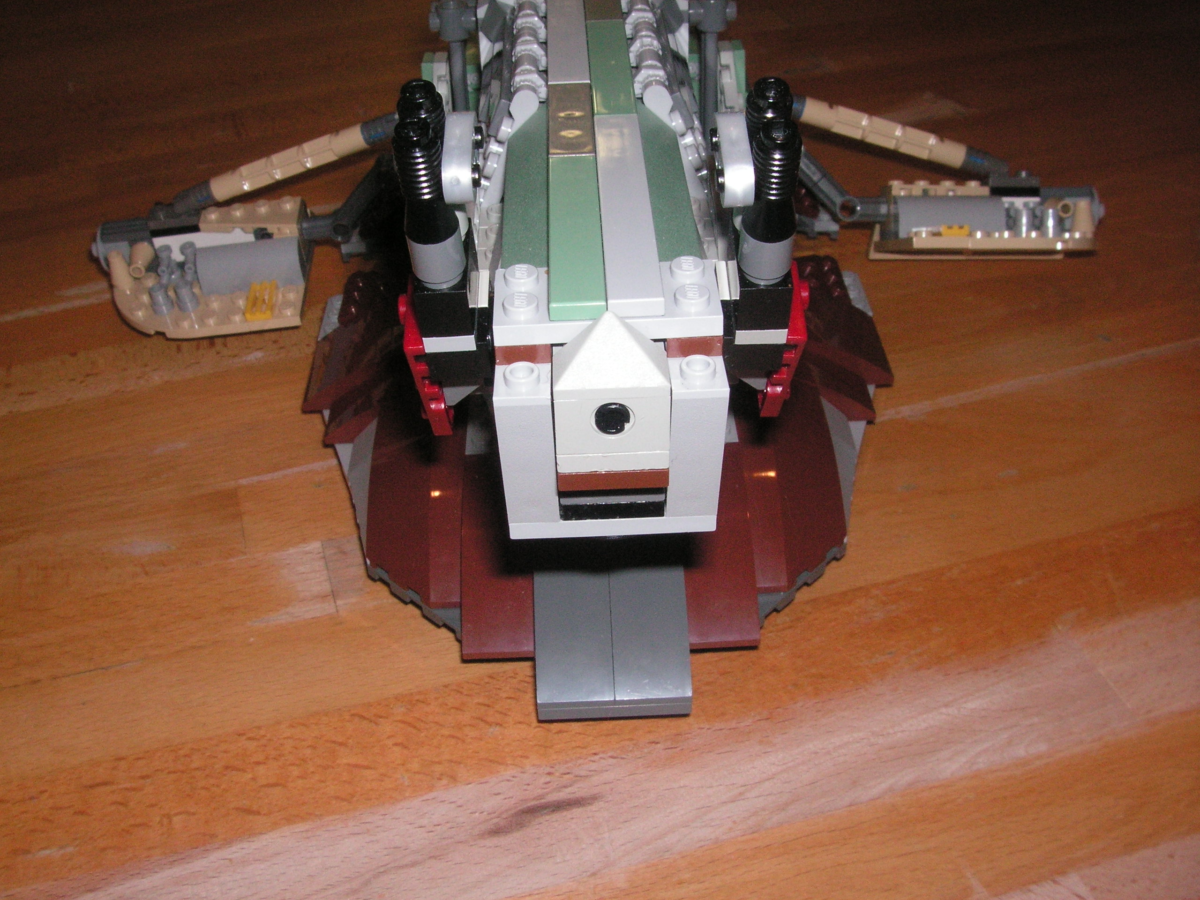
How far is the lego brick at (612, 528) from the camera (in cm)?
20.8
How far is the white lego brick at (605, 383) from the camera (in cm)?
18.8
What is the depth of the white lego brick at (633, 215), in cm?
20.8
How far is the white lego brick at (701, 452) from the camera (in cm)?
19.4
